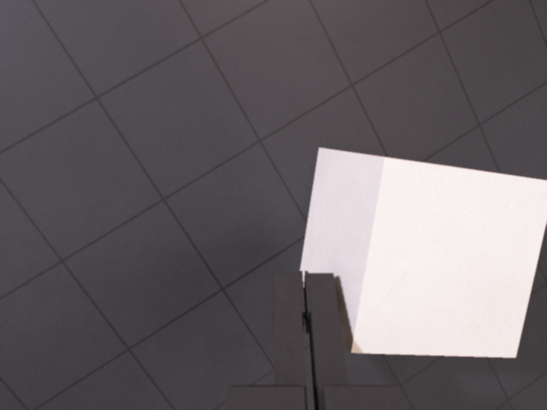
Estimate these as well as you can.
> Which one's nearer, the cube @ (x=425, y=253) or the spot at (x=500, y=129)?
cube @ (x=425, y=253)
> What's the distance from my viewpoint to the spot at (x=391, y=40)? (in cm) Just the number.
17.5
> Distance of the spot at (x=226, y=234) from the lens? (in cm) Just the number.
17.4
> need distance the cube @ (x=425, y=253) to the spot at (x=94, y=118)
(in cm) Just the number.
11.4
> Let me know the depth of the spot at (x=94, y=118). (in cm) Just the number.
15.7
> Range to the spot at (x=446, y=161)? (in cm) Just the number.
18.9
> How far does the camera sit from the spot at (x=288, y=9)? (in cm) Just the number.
16.5
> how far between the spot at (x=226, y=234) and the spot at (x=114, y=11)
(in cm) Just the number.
8.4
